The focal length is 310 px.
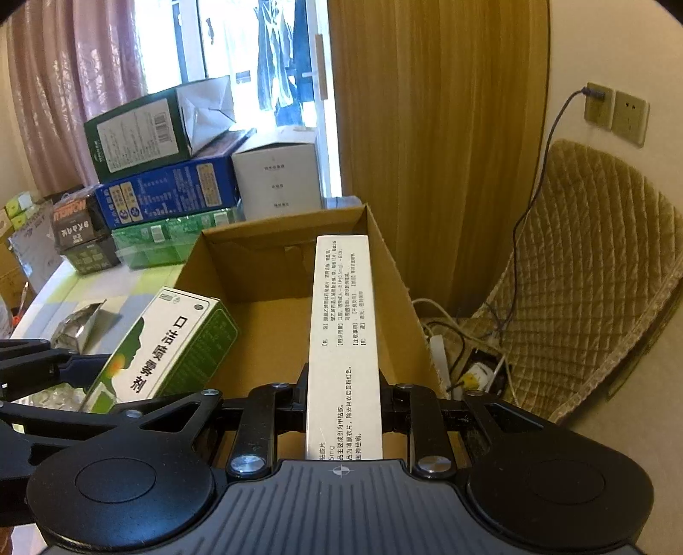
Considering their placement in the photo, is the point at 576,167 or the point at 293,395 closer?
the point at 293,395

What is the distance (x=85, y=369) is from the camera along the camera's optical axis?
135mm

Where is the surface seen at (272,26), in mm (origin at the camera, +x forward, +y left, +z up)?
(1415, 414, 1647)

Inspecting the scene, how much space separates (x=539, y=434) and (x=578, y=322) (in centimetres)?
58.1

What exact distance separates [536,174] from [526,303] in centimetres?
33.0

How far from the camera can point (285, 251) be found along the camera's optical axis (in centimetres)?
39.3

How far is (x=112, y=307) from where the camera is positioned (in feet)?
1.53

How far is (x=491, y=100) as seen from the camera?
1.784 feet

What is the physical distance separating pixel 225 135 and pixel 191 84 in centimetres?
14.9

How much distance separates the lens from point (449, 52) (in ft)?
1.56

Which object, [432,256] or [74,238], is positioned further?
[432,256]

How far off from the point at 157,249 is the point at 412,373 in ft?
1.62

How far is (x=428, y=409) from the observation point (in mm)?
81

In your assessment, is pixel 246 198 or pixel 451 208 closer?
pixel 246 198

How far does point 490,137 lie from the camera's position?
601 millimetres

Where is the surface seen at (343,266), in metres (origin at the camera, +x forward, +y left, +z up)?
(0.124, -0.002, 0.011)

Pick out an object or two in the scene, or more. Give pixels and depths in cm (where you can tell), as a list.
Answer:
- socket [619, 112]
- spray box [171, 346]: 14.6 cm
- white tablet box [344, 342]: 10.4 cm
- quilted chair [598, 265]: 42.7 cm

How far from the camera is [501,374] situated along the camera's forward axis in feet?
2.10
